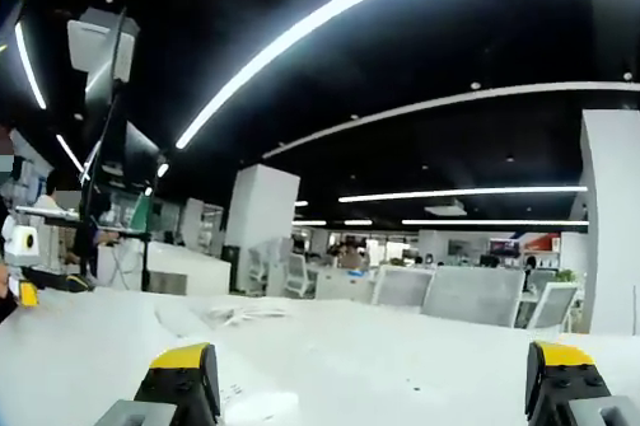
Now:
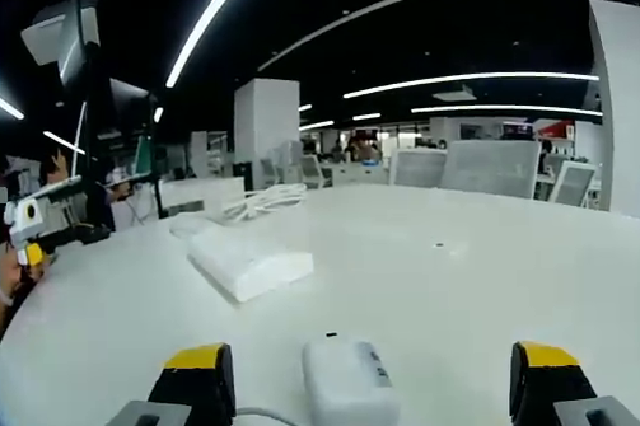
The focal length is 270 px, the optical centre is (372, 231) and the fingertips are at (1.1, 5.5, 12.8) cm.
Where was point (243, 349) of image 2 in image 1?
out of view
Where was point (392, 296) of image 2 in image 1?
out of view
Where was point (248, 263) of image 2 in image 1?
[234, 395]
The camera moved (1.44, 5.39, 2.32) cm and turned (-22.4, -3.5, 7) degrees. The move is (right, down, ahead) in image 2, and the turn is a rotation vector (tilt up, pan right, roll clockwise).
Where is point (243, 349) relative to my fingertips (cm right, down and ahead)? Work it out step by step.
Same point in image 1: out of view, so can't triangulate
Estimated depth ≈ 16.1 cm
Right of the camera ≈ -9.0 cm
Down from the camera ≈ 8.3 cm
From the fingertips = (right, down, depth) - fingertips = (-9.0, 8.3, 16.1) - (1.1, 5.5, 12.8) = (-10.1, 2.8, 3.3) cm
If I closed now, would that point be between the fingertips? no
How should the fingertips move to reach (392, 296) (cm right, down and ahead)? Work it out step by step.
Same point in image 1: out of view, so can't triangulate
Estimated depth ≈ 23.5 cm
Right of the camera ≈ 1.8 cm
Down from the camera ≈ 5.8 cm
From the fingertips = (right, down, depth) - fingertips = (1.8, 5.8, 23.5) - (1.1, 5.5, 12.8) = (0.7, 0.3, 10.7) cm
If I closed now, would that point be between the fingertips? no
